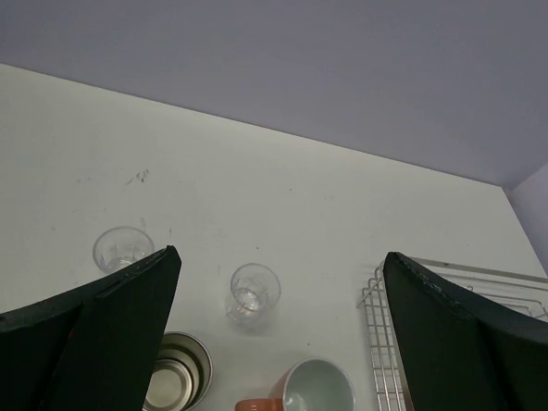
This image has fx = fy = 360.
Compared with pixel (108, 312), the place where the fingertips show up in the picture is higher.
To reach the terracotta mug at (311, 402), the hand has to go right.
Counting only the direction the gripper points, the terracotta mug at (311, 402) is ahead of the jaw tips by 1 in.
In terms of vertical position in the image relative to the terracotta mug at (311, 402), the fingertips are further up.
